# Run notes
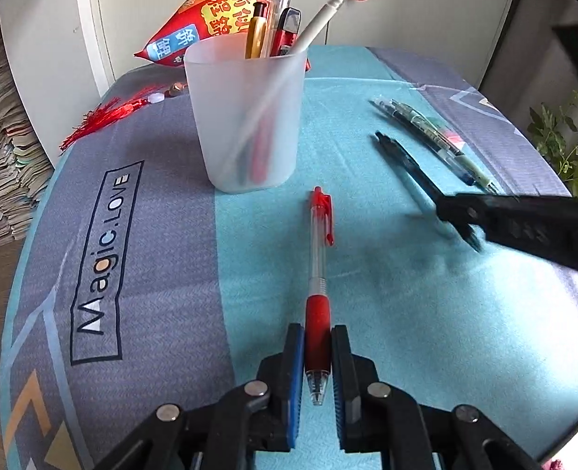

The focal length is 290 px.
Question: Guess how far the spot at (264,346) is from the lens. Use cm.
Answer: 13.4 cm.

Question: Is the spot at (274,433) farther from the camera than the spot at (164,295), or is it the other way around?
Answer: The spot at (164,295).

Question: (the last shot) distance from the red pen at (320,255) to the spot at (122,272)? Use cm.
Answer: 12.2 cm.

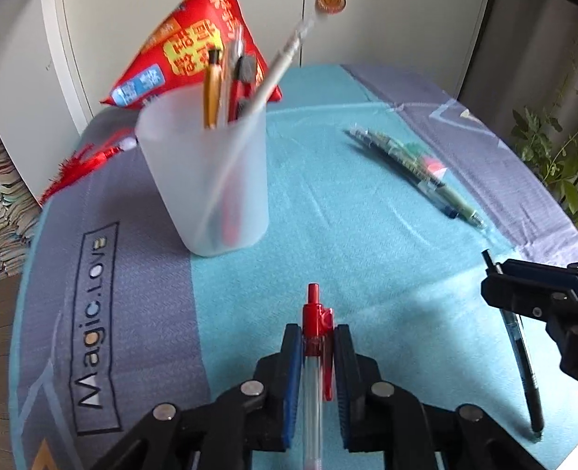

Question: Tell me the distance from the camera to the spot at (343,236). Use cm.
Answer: 20.2 cm.

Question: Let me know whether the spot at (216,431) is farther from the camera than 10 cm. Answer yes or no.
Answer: No.

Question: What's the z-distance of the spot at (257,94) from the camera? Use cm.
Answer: 12.7 cm.

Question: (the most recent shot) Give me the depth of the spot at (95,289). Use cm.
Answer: 17.4 cm.

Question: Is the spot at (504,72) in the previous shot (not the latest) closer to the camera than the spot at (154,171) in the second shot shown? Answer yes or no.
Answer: No.

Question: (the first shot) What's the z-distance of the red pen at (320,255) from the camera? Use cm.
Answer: 15.4 cm.

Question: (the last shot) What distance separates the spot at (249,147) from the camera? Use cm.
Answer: 14.1 cm.

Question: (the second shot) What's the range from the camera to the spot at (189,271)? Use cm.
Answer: 18.5 cm.

